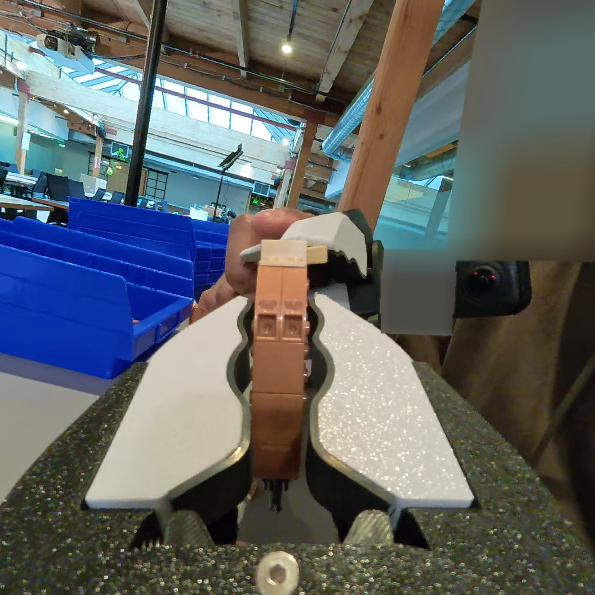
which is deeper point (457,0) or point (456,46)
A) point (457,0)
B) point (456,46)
B
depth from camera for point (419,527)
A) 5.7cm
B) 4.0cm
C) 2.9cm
A
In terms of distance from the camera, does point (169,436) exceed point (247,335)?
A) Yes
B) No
B
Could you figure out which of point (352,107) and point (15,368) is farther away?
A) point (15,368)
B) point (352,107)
B
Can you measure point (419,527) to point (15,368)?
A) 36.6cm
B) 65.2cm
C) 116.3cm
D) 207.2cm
A
